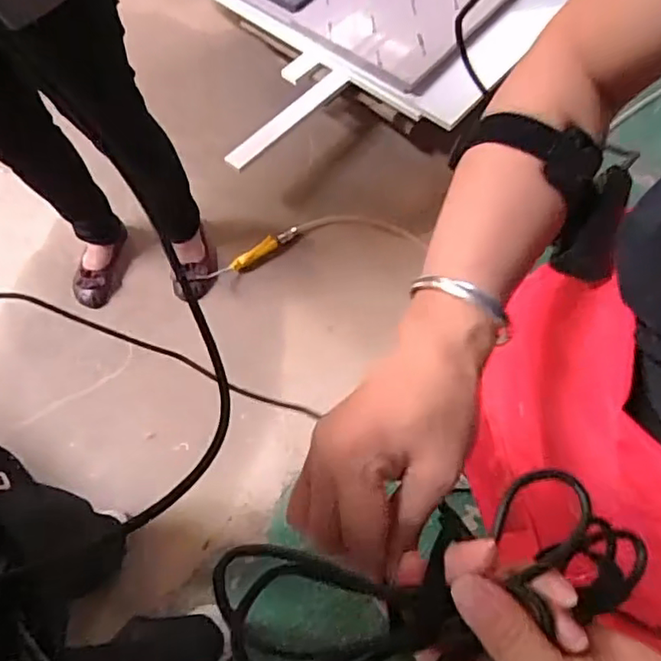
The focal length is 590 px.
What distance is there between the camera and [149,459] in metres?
1.26

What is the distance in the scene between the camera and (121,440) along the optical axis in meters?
1.28

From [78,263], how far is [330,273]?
0.61 m

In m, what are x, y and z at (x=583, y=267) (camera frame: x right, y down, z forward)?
(0.156, -0.039, 0.366)

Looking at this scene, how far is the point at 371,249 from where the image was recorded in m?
1.54

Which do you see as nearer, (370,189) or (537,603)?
(537,603)

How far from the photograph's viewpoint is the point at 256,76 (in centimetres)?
181.2

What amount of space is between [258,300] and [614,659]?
3.969 ft

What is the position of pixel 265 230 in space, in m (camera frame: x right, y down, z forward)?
(-0.164, -0.253, 1.505)

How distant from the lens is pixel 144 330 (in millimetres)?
1468

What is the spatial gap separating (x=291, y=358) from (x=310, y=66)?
0.80 m

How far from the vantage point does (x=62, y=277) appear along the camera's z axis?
143.2 cm

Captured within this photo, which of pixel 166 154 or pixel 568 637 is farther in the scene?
pixel 166 154

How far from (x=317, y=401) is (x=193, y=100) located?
3.251 ft

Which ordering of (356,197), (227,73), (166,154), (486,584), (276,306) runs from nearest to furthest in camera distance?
(486,584) → (166,154) → (276,306) → (356,197) → (227,73)

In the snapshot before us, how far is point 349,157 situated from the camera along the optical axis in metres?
1.59

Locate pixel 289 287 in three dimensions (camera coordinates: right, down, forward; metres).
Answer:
(-0.099, -0.105, 1.441)

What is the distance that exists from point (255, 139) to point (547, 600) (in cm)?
134.1

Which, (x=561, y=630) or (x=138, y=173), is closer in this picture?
(x=561, y=630)

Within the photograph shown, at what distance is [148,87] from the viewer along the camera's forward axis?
66.59 inches

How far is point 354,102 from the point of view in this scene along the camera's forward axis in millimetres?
1715

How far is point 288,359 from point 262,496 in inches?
12.05

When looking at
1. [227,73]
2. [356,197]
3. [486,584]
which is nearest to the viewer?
[486,584]
